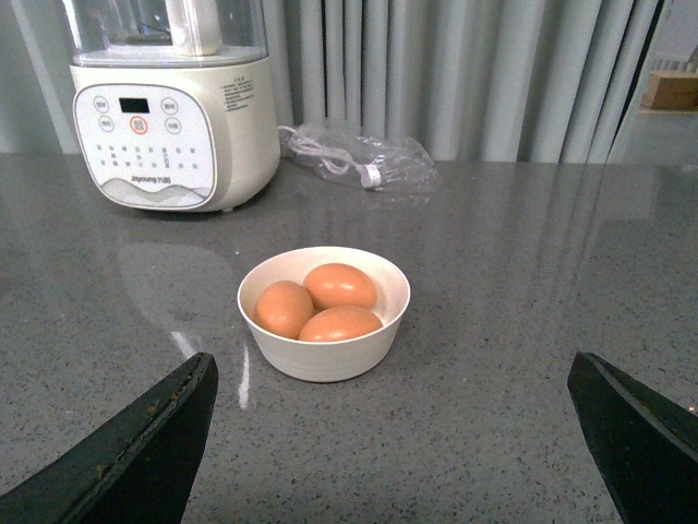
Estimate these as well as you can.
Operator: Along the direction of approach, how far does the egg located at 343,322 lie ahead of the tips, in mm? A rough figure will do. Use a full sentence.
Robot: The remaining forward travel before the fingers are even with the egg located at 343,322 is 144 millimetres.
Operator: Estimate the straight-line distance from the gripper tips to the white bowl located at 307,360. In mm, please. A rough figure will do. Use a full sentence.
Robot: Measured from the fingertips, the white bowl is 171 millimetres away.
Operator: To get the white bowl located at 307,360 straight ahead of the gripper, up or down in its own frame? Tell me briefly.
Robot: Move down.
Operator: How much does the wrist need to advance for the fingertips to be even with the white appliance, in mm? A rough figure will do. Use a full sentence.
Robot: Along the gripper's pointing direction, the white appliance lies ahead of the fingertips by 371 millimetres.
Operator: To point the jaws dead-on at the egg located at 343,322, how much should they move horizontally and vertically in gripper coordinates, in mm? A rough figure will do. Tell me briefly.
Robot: It's 13 millimetres to the left and 98 millimetres down.
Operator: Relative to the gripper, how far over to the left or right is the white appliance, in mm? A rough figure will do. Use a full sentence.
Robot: In the left-right direction, the white appliance is displaced from the claw by 182 millimetres to the left.
